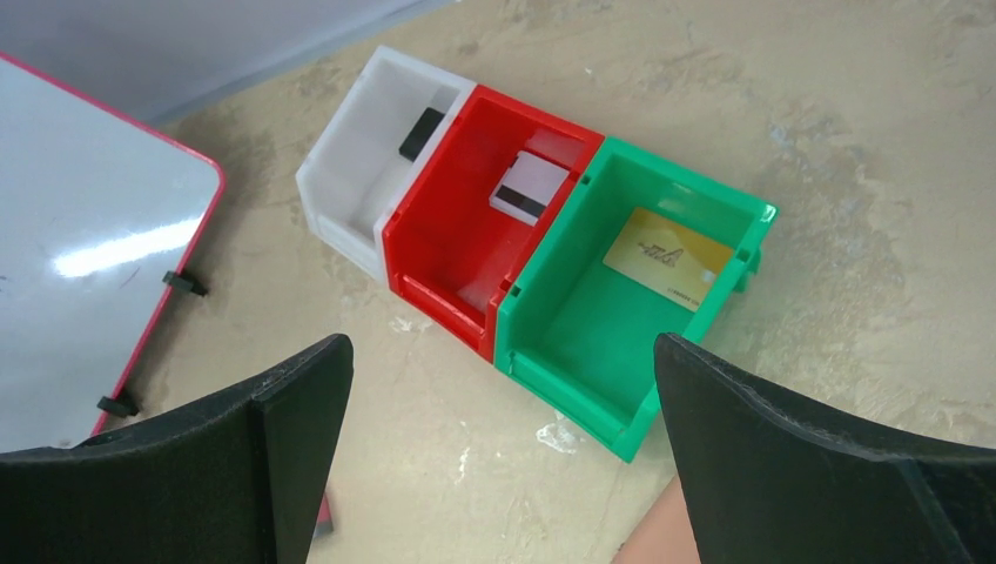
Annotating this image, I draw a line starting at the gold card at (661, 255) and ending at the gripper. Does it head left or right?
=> left
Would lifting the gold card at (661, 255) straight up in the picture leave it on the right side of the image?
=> yes
